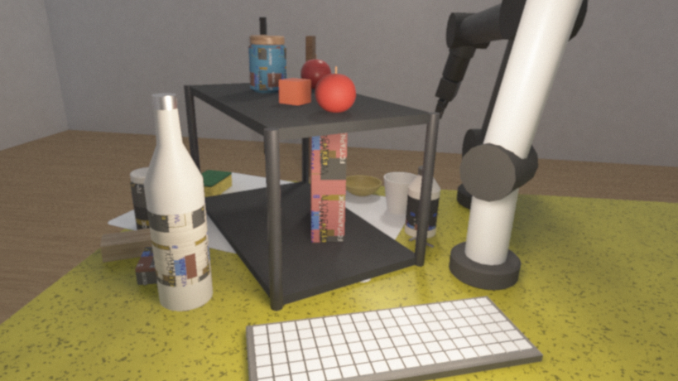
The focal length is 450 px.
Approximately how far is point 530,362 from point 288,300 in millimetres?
334

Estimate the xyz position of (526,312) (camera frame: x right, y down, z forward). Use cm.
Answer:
(27.7, 18.0, 65.6)

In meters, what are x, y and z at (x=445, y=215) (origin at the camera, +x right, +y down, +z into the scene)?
(0.236, 0.056, 0.986)

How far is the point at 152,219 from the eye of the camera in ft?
1.956

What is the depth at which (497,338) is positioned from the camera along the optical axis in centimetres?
57.4

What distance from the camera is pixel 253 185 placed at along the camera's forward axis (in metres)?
1.134

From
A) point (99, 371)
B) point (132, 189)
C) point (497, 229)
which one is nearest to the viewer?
point (99, 371)

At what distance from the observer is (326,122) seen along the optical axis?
0.607m

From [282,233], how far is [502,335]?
0.429 m

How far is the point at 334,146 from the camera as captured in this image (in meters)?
0.754

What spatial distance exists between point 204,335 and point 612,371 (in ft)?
1.696

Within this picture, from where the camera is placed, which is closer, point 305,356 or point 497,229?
point 305,356

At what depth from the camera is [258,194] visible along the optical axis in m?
1.037

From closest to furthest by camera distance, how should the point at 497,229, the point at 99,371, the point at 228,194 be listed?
1. the point at 99,371
2. the point at 497,229
3. the point at 228,194

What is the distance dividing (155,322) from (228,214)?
336mm

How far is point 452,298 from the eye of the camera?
68.5 centimetres

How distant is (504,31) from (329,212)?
1.520ft

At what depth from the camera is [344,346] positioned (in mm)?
552

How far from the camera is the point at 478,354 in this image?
545 mm

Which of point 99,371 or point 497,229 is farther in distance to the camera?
point 497,229

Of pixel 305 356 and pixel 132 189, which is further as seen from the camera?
pixel 132 189

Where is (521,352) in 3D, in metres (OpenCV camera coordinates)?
(0.227, 0.202, 0.554)

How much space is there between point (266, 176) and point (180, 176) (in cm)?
11.5
